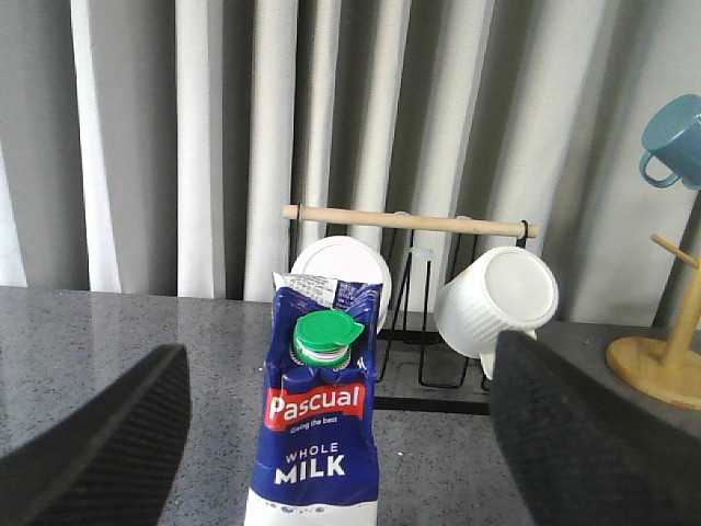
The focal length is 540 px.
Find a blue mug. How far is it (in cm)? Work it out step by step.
Location: (673, 132)
Edges: (670, 102), (670, 184)
Span in pixels = 184 - 102 = 82 px
Physical span ≈ 8.3 cm
Distance from the camera = focal length × physical span / span in pixels = 540 × 8.3 / 82 = 54.7 cm
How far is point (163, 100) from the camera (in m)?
0.629
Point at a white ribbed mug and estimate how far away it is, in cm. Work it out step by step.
Location: (505, 290)
Edges: (438, 329), (549, 269)
Span in pixels = √((549 - 438)² + (329 - 269)²) = 126 px
Physical span ≈ 11.7 cm
Distance from the camera = focal length × physical span / span in pixels = 540 × 11.7 / 126 = 50.1 cm
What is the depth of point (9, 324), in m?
0.590
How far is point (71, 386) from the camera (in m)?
0.505
